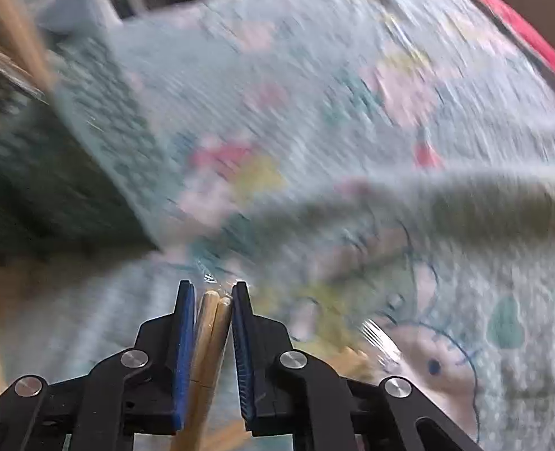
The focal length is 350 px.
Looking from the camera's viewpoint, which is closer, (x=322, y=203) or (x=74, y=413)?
(x=74, y=413)

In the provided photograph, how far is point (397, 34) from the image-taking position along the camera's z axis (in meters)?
0.299

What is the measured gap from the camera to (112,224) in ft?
0.611

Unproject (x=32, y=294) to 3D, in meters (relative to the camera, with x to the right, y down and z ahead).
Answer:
(-0.168, 0.051, 0.193)

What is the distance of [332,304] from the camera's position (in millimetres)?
160

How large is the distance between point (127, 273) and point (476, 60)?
340 mm

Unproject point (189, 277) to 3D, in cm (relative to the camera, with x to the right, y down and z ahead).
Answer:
(-4.8, 2.9, 18.3)

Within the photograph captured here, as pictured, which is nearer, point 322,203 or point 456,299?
point 456,299

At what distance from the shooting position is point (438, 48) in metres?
0.274

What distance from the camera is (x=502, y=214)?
0.524ft

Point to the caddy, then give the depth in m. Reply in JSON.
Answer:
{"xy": [59, 177], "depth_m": 0.151}

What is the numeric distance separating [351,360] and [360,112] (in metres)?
0.170

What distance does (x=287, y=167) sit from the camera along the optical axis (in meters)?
0.215

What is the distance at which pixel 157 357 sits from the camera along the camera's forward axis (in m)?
0.077

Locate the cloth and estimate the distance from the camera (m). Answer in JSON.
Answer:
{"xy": [411, 132], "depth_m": 0.215}

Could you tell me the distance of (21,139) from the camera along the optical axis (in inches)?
4.98

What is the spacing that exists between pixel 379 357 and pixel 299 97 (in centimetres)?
19.8

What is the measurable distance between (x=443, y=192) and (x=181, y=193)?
162mm

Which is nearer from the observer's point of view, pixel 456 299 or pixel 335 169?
pixel 456 299
